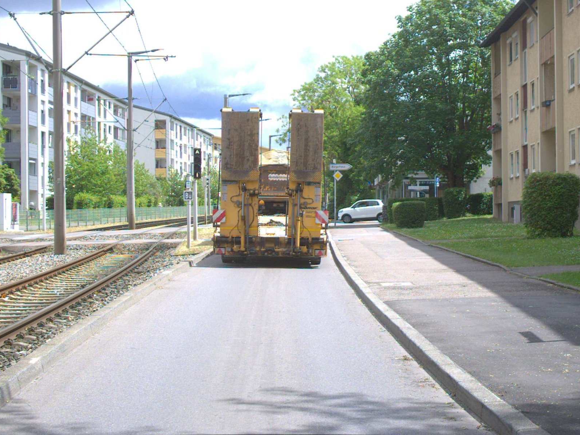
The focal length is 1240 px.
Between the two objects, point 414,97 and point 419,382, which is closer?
point 419,382

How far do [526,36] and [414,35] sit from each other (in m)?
12.4

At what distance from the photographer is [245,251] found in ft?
89.1

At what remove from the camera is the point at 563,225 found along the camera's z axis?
1319 inches

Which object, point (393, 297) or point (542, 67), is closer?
point (393, 297)

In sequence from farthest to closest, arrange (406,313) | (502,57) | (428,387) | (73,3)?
(502,57)
(73,3)
(406,313)
(428,387)

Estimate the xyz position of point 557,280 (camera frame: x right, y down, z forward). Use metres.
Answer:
(4.22, 0.98, 19.66)

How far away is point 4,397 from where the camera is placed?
8.63m

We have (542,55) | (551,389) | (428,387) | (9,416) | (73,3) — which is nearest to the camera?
(9,416)

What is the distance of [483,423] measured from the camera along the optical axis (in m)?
8.38

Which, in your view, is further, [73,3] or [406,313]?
[73,3]

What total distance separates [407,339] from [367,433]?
549 centimetres

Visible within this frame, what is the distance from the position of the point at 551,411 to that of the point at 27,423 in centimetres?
341

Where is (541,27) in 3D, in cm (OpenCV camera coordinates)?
(1105, -831, 5478)

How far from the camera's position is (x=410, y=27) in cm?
7108

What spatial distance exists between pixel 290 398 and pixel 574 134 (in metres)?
39.3

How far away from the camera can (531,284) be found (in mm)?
19445

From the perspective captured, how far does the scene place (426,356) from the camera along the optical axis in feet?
38.8

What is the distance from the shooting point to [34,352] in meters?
11.8

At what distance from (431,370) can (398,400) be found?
1700mm

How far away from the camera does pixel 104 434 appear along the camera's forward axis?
788cm

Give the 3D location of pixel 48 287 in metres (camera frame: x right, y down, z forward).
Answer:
(-4.44, 1.28, 22.76)

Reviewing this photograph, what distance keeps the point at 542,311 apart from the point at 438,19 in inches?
2238
